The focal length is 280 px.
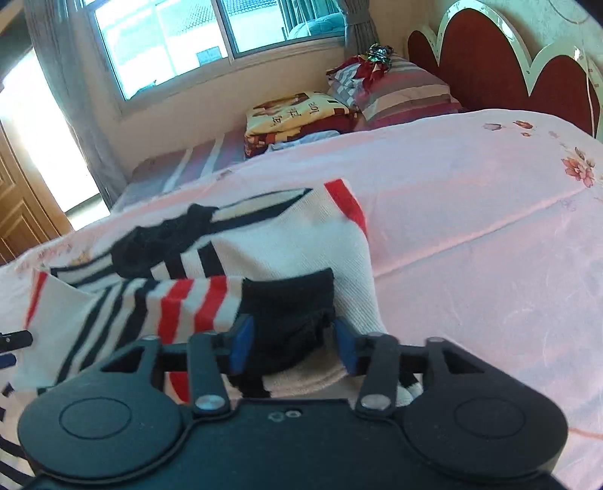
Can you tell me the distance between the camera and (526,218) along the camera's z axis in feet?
0.678

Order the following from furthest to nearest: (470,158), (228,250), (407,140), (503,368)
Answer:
(407,140) > (470,158) > (228,250) > (503,368)

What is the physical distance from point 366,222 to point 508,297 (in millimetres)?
144

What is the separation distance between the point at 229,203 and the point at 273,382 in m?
0.240

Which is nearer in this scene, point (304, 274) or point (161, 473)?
point (161, 473)

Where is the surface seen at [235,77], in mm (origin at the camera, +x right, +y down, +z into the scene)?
(-373, -1101, 1440)

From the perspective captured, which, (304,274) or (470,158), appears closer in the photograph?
(304,274)

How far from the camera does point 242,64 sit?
140.4 centimetres

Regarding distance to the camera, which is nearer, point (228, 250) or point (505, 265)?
point (505, 265)

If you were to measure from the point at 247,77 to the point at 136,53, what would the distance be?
0.878 m

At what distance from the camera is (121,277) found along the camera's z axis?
0.287 m

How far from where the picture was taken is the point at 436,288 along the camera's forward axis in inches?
7.37

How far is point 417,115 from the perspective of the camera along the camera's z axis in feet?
3.273

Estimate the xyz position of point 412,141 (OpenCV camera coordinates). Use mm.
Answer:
(167, -167, 358)

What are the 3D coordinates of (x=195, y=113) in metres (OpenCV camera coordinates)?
(-0.638, -0.907, 1.531)

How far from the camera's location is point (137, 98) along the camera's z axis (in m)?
1.402

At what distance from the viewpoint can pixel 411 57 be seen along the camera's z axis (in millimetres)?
1344

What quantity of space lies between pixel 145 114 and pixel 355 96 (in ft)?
4.361

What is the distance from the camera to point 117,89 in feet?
4.388

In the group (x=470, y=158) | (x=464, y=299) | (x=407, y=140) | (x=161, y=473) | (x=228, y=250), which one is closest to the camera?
(x=161, y=473)

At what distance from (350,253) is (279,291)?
6.7cm

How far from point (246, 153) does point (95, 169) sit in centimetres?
119.2

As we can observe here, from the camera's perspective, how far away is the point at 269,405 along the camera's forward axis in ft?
0.188
